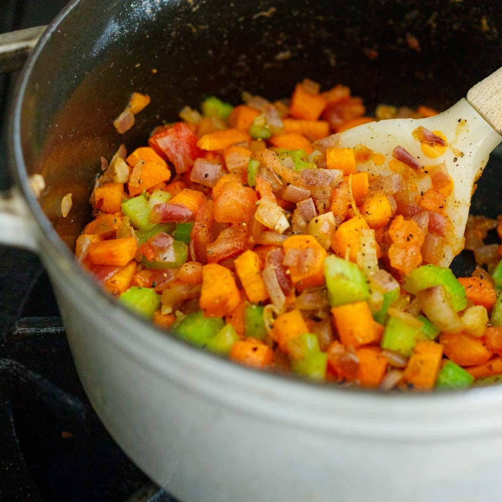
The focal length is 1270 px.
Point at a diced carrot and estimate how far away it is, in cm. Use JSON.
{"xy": [405, 244], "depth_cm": 47.7}
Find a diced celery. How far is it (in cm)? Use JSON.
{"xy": [437, 279], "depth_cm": 46.9}
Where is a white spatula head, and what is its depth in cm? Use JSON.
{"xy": [455, 158], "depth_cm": 51.1}
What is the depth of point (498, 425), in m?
0.35
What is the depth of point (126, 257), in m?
0.48
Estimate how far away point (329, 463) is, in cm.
36.5
